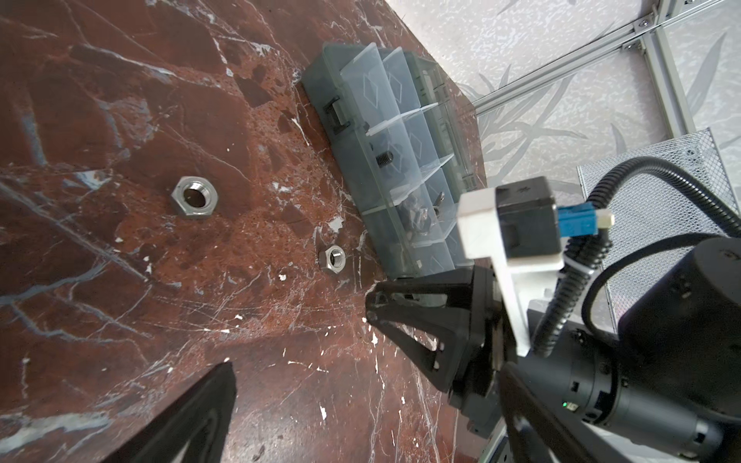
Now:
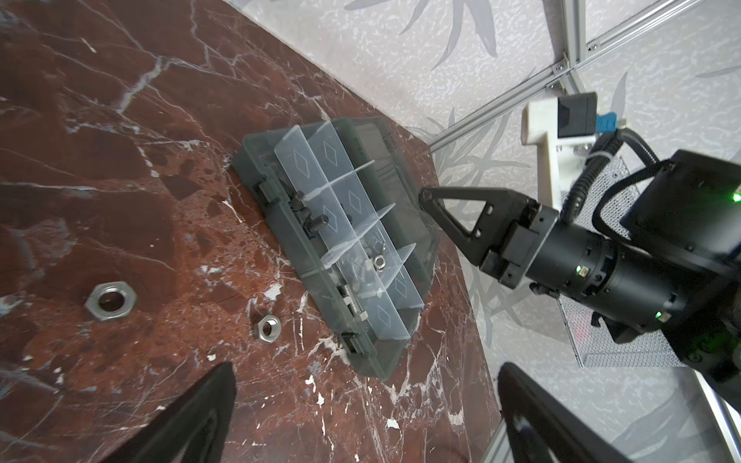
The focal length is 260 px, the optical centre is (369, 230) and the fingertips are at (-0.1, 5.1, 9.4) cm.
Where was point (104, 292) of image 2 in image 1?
[189, 186]
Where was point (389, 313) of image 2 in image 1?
[442, 265]
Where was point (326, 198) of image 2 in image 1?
[391, 134]
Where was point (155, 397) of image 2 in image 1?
[233, 305]
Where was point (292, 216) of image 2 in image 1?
[366, 143]
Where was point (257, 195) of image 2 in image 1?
[325, 118]
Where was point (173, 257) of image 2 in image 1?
[248, 167]
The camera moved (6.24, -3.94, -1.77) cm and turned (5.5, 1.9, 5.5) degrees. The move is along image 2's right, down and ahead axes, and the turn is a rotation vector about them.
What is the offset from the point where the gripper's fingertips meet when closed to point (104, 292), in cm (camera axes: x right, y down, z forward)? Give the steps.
Match in image 1: (189, 186)
Lens distortion: small
With the camera's turn undone = (189, 186) rotated by (-5.5, -1.9, -5.5) degrees = (175, 229)
Shift in x = 175 - 104 = 71 px
Pixels from centre = 175 - 369 = -194 px
Depth = (focal length · move right - pixels from centre · move ahead) / shift = (260 · 6.24 - (-194) · (-1.77)) / 71 = (1622.4 - 343.38) / 71 = 1279.02 / 71 = 18.0 cm
Right of the camera ≈ -18.4 cm
Down from the camera ≈ 4.0 cm
Offset = (right, down, depth) - fingertips = (-18.4, 4.0, 18.0) - (-0.1, 5.1, 9.4) = (-18.3, -1.1, 8.6) cm
Is that point where the fingertips would close? no
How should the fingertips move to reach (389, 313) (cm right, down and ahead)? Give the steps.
Match in image 1: (442, 265)
Lens distortion: small
With the camera's turn undone = (442, 265) rotated by (-5.5, -1.9, -5.5) degrees = (438, 283)
Shift in x = 438 - 389 = 49 px
Pixels from centre = 438 - 369 = 69 px
Depth = (focal length · move right - pixels from centre · move ahead) / shift = (260 · 6.24 - 69 · (-1.77)) / 49 = (1622.4 - (-122.13)) / 49 = 1744.53 / 49 = 35.6 cm
Right of the camera ≈ 2.7 cm
Down from the camera ≈ 10.6 cm
Offset = (right, down, depth) - fingertips = (2.7, 10.6, 35.6) - (-0.1, 5.1, 9.4) = (2.8, 5.5, 26.2) cm
Is that point where the fingertips would close? no
